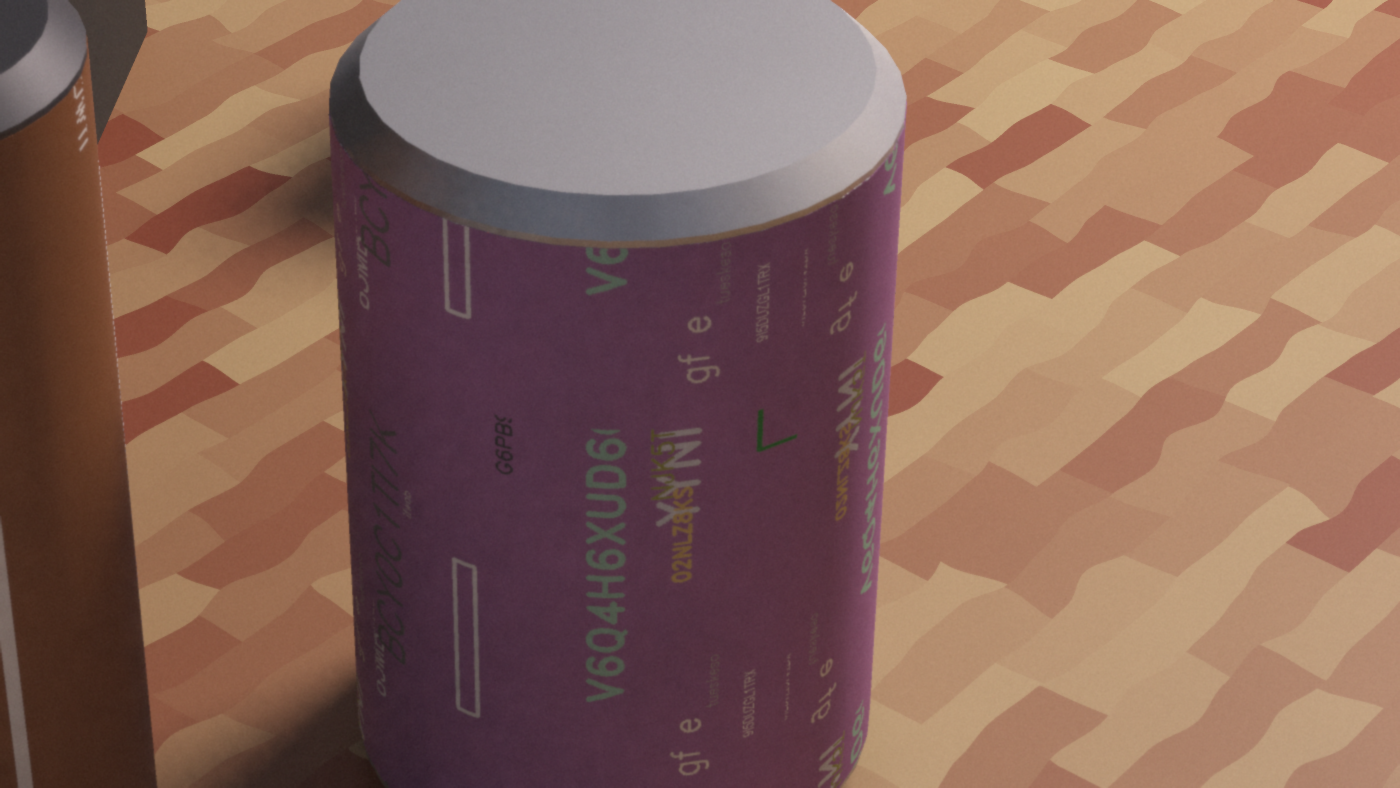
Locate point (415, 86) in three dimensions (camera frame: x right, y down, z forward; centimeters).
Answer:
(-3.6, -3.9, 42.7)

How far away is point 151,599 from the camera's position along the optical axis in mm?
518

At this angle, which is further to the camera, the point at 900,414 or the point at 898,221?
the point at 900,414

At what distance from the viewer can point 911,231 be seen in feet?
2.004

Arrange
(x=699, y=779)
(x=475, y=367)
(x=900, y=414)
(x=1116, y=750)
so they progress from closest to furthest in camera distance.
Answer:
1. (x=475, y=367)
2. (x=699, y=779)
3. (x=1116, y=750)
4. (x=900, y=414)

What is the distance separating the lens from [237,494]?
54.1 cm

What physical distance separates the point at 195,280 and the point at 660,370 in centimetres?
19.6

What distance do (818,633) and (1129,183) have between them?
0.197m

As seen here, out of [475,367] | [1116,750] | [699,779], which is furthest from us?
[1116,750]

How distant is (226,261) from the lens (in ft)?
1.963

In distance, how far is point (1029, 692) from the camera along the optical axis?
19.82 inches

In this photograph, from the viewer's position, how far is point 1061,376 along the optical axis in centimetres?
57.3

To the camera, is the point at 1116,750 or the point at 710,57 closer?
the point at 710,57

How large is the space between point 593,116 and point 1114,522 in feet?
0.498

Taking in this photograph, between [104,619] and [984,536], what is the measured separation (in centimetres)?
16.4

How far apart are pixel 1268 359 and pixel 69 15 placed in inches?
9.97

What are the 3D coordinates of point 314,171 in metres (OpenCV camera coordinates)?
(-0.071, -0.041, 0.624)

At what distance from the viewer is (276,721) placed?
495 millimetres

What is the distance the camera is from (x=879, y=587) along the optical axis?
1.719 feet

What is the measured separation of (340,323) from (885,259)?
7.3cm

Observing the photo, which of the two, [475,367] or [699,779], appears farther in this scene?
[699,779]

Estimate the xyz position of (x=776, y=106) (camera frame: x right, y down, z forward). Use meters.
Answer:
(0.010, -0.036, 0.424)

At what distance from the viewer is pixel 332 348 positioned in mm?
576
